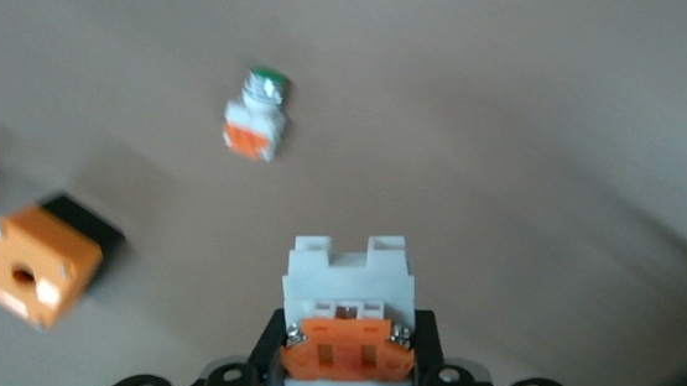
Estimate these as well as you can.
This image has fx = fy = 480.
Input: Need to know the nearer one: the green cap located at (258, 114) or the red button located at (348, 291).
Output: red button
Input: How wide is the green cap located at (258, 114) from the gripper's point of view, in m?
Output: 0.045
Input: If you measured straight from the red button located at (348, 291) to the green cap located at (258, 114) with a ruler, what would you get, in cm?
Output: 24.7
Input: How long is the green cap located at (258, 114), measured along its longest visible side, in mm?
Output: 67
